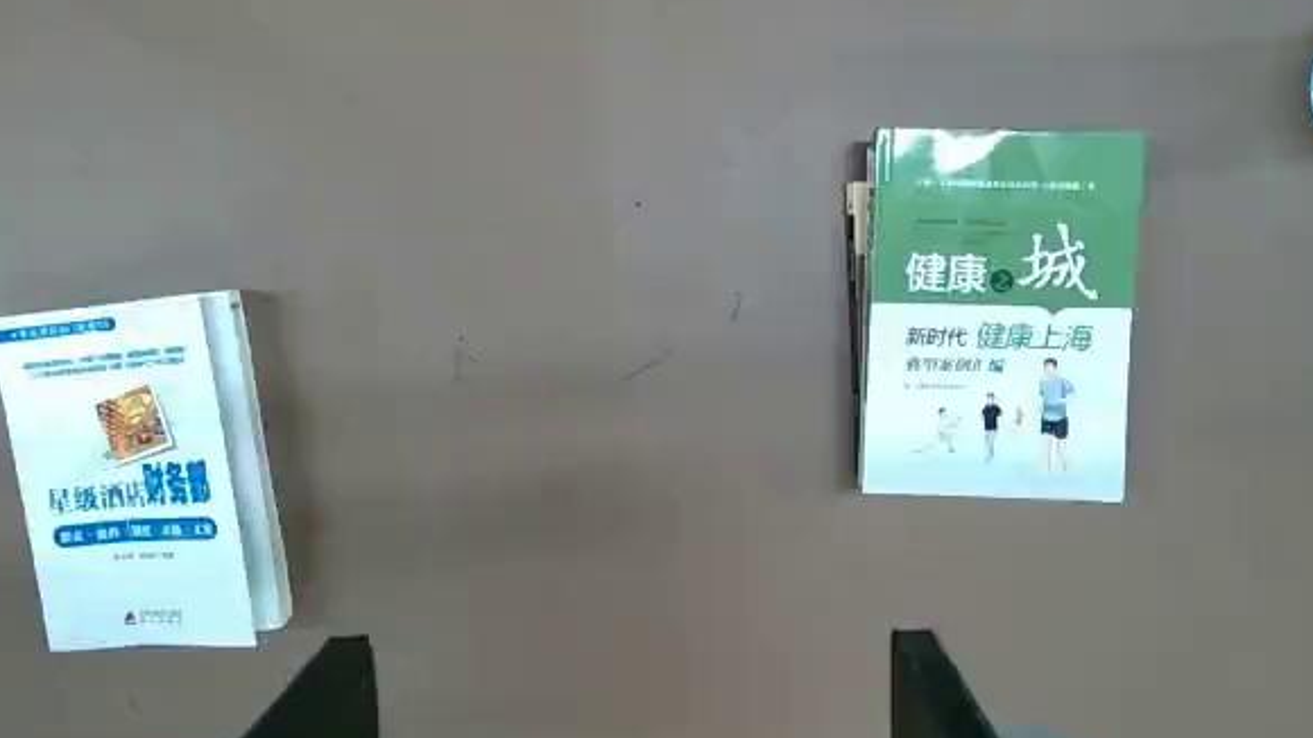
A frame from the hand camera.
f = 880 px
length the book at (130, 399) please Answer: approx. 23.4 cm
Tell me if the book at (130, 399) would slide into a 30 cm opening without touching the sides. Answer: yes
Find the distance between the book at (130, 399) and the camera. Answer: approx. 58.0 cm
